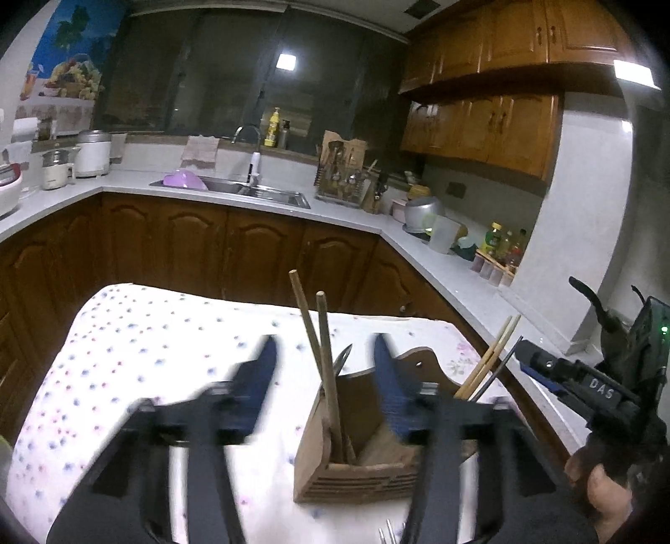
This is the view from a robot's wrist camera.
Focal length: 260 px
How far does the camera sit from the spot at pixel 449,84? Round it. 0.96 m
Tell me the distance from the camera to the spot at pixel 452,255. Round it. 1.13 m
Can you tell me whether the spot at pixel 473,408 or the spot at pixel 349,429 is closer to the camera? the spot at pixel 473,408
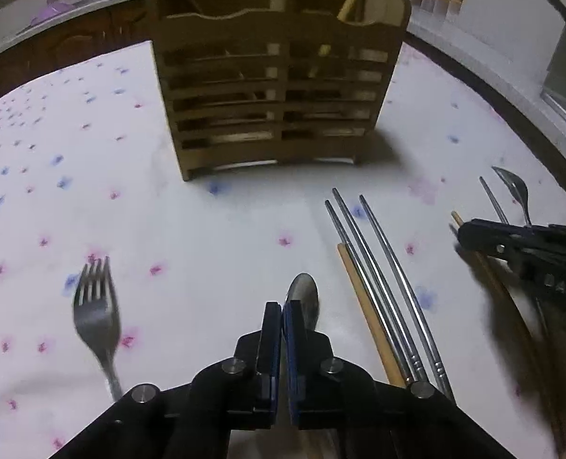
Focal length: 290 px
How far does the camera sit from the spot at pixel 518,193? Round it. 0.23 m
Tell me the distance from the camera to the spot at pixel 131,355. Round it. 0.12 m
Can you tell me whether the spot at pixel 327,425 or the spot at pixel 263,57 is closer to the camera? the spot at pixel 327,425
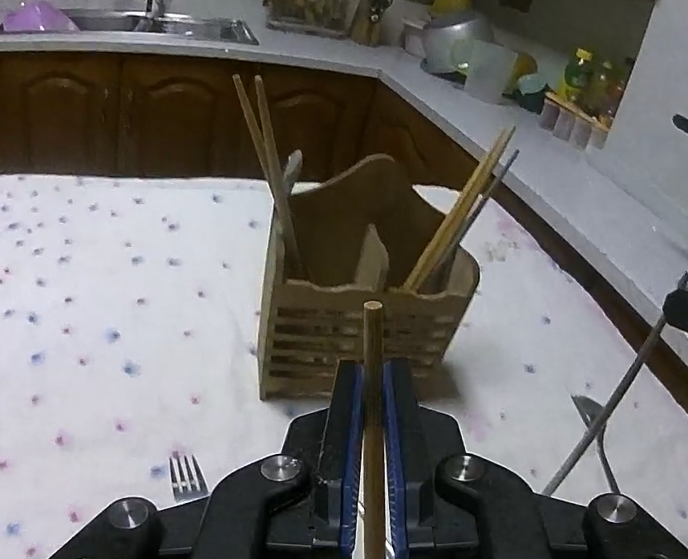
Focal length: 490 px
How far does the camera sit from the spot at pixel 115,402? Round it. 0.34 m
Tell me the distance from the camera to the spot at pixel 462,70. Round it. 1.28 m
Can you tell me whether the spot at pixel 81,103 or the spot at pixel 426,4 is closer to the camera? the spot at pixel 81,103
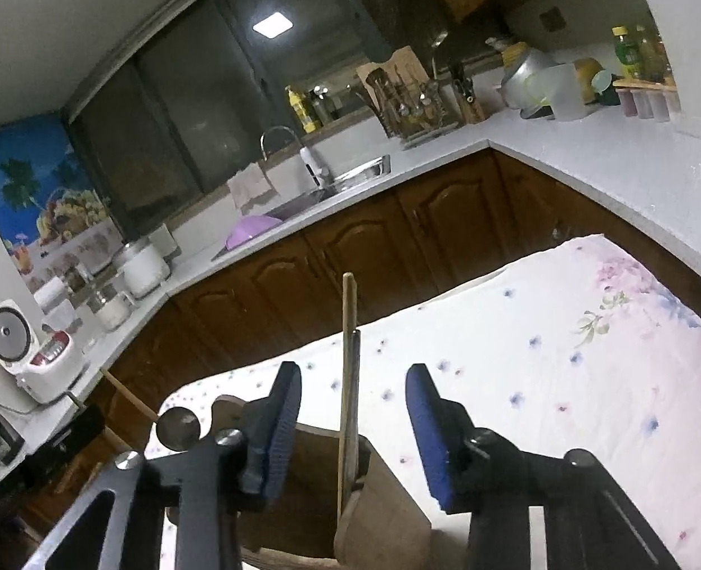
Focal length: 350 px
How far does the camera sit from the spot at pixel 201,56? Round it. 1.52 m
Tell me the distance from the camera to the spot at pixel 425,93. Round it. 1.24 m
Can you tell me whether the spot at pixel 143,432 or the spot at pixel 172,363 is closer to the camera? the spot at pixel 143,432
